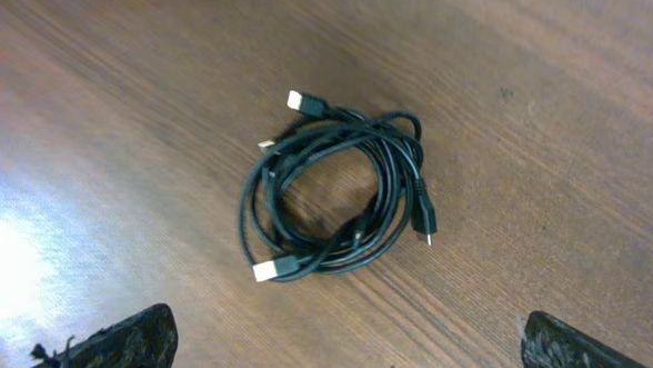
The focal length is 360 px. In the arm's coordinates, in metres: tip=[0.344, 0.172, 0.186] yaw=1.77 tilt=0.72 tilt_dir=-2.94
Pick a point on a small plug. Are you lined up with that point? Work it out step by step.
Small plug: at (284, 266)
Where the gripper would land if lowered vertically: (353, 311)
Offset right in the image: about -0.050 m
Offset up in the image: about 0.031 m
Image right, in the arm's axes = (cos(yaw), sin(yaw)) = (cos(1.77), sin(1.77)) = (-0.198, 0.980)
Image up, in the arm's axes = (-sin(yaw), cos(yaw)) = (-0.980, -0.198)
Move = offset right * image right + offset up * image up = -0.050 * (-0.198, 0.980) + 0.031 * (-0.980, -0.198) = (-0.020, -0.055) m
Goal = tip + move = (0.344, 0.172) + (-0.020, -0.055) = (0.324, 0.117) m
Length of the move = sqrt((-0.020)^2 + (-0.055)^2) = 0.059 m
Lined up (within 0.02 m)? 0.059 >= 0.02, so no
